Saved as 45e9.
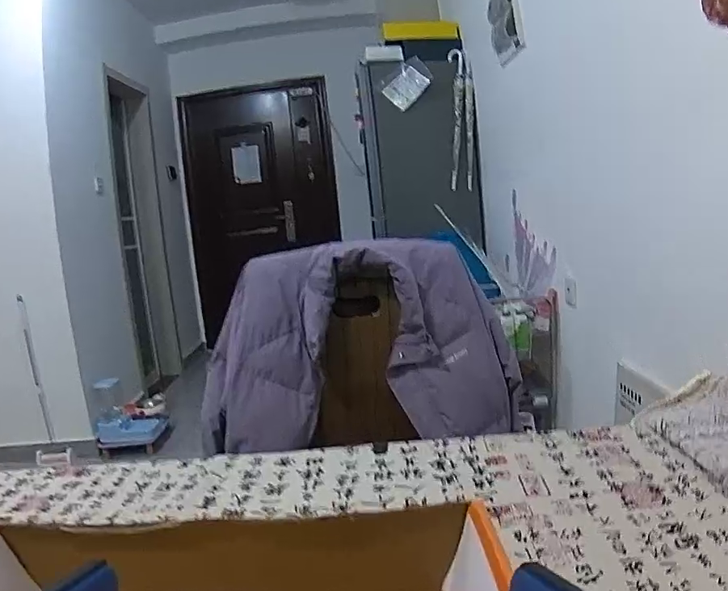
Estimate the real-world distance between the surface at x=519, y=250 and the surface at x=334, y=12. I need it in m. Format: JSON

{"result_m": 2.89}

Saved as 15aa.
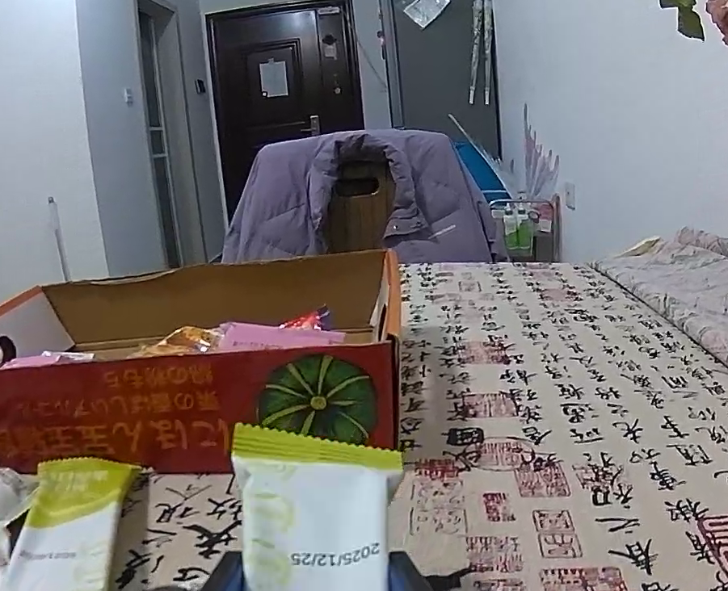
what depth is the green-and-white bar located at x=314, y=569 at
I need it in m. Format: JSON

{"result_m": 0.12}

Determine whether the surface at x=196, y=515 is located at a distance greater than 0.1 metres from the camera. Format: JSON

{"result": true}

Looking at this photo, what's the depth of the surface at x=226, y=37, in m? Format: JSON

{"result_m": 4.61}

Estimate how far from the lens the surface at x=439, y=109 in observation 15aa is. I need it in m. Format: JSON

{"result_m": 3.10}

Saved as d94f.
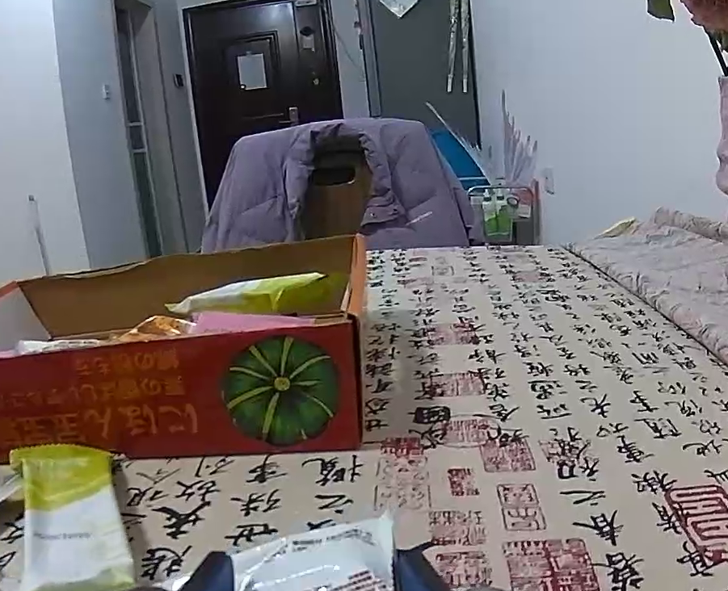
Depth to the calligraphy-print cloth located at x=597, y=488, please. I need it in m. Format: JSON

{"result_m": 0.26}

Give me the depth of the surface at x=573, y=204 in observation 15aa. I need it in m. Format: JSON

{"result_m": 1.91}

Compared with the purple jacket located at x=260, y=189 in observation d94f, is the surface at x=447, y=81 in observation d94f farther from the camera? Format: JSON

{"result": true}

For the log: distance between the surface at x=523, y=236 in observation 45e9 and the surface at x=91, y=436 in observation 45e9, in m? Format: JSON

{"result_m": 2.17}

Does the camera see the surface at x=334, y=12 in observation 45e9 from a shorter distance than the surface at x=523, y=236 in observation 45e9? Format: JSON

{"result": false}

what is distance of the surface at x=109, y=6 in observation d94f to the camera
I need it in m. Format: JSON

{"result_m": 3.17}

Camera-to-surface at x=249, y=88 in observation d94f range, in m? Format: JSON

{"result_m": 4.69}

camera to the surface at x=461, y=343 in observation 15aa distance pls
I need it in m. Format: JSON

{"result_m": 0.48}

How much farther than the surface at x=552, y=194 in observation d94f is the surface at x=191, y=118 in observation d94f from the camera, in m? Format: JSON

{"result_m": 2.77}

